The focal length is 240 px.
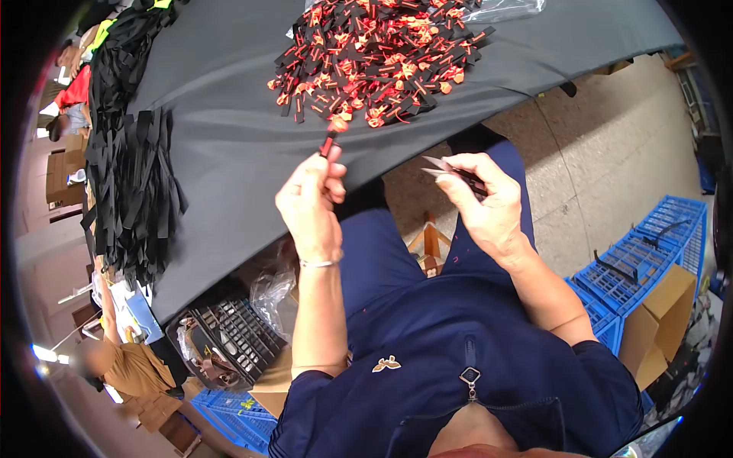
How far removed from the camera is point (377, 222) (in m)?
0.416

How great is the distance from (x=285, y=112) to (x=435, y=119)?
8.52 inches

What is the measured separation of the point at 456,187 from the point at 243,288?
875mm

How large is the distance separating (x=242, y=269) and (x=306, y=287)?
738mm

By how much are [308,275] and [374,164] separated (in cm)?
16.0

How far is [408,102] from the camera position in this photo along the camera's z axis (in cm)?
25.4

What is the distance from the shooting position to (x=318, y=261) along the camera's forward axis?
0.819 feet

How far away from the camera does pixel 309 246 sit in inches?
9.52

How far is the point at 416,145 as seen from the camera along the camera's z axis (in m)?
0.285

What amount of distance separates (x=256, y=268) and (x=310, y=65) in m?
0.810

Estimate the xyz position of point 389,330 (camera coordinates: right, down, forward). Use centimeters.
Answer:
(2.4, 16.8, 35.0)

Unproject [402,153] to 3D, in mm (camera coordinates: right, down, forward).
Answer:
(35, -92, 290)

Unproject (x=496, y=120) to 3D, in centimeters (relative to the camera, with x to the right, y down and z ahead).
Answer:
(55.1, -47.5, 88.8)

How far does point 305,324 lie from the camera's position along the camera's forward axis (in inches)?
11.13

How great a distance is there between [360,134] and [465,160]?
0.142 m

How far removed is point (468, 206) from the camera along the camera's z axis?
8.67 inches

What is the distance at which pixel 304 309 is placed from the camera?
0.912ft

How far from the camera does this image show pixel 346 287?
411mm
